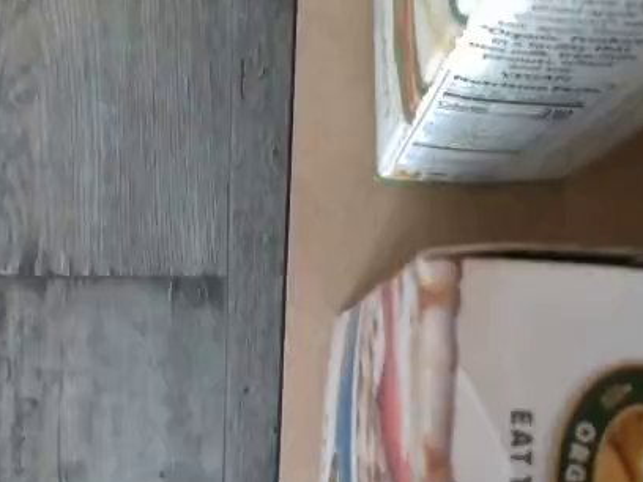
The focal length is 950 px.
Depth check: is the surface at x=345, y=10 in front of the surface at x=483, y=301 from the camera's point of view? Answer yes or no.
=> No.
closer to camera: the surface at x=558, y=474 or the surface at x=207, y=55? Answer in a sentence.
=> The surface at x=558, y=474 is in front.
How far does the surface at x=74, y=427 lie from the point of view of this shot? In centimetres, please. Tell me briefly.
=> About 38.9 cm.
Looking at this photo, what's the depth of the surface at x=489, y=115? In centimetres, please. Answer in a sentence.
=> It's about 22.8 cm away.
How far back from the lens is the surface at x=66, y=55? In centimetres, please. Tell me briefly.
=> Approximately 41.1 cm.
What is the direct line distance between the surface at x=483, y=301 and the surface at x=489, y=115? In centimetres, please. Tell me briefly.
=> Just about 12.5 cm.
